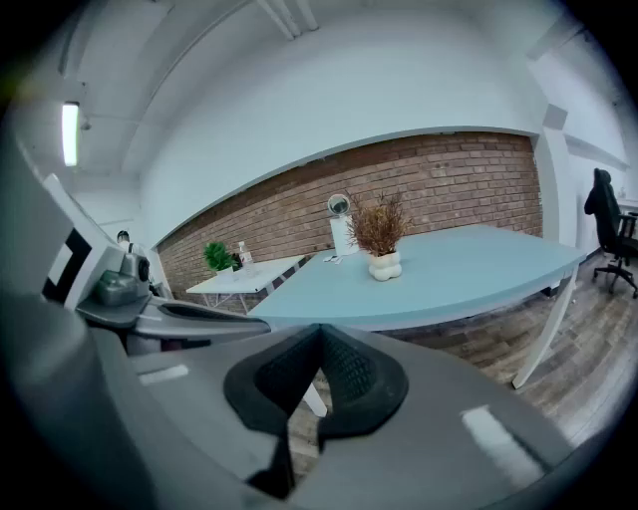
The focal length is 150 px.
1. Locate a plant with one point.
(381, 245)
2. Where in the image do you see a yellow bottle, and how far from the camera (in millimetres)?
I can't answer that: there isn't a yellow bottle in the photo.
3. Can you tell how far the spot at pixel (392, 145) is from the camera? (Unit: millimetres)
Roughly 824 mm.
